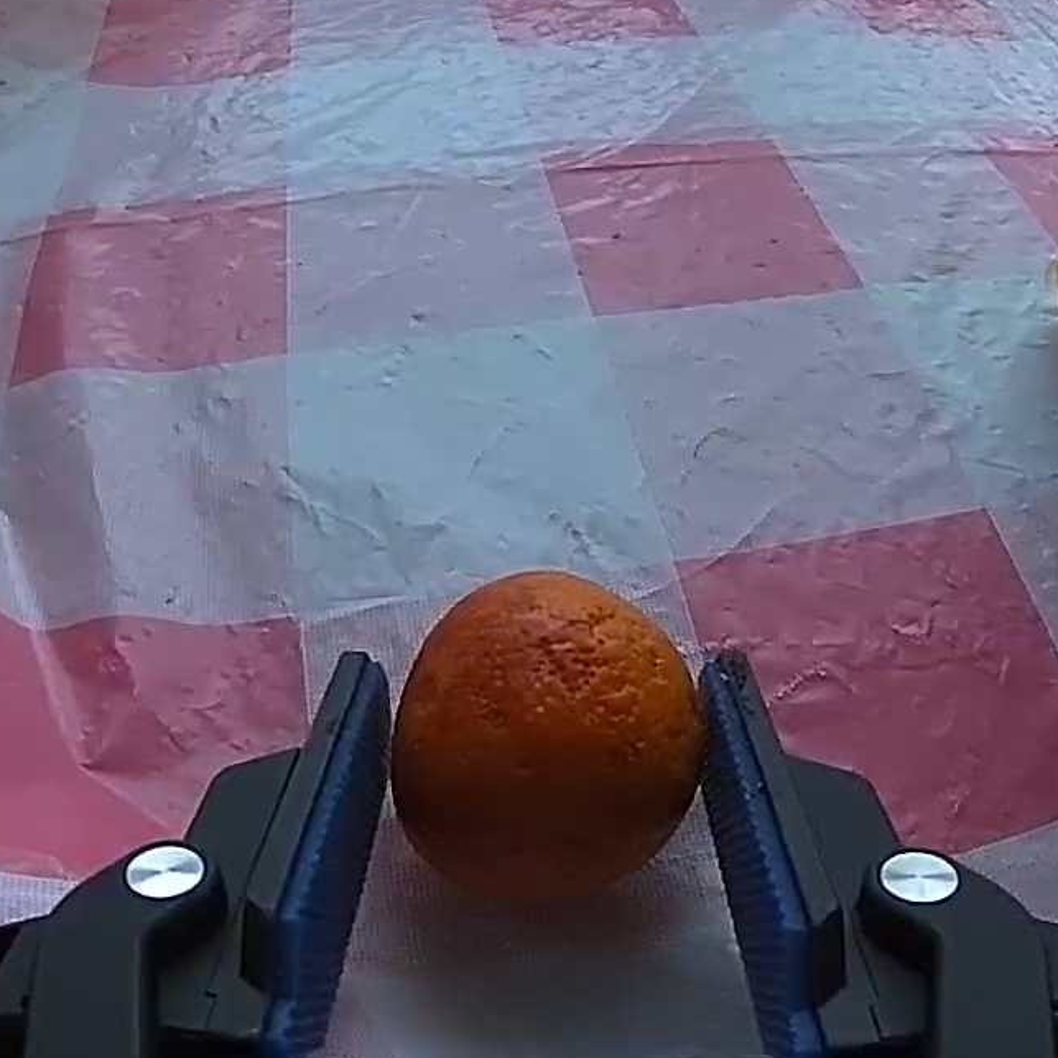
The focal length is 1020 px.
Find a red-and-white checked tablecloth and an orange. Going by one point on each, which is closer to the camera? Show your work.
Red-and-white checked tablecloth: pixel (371, 134), depth ~ 23.2 cm
Orange: pixel (545, 736), depth ~ 10.1 cm
Comparison: 10.1 < 23.2
Closer to the camera: orange
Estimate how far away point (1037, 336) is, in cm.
19.2
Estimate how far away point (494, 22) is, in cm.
27.3
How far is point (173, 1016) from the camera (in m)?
0.062
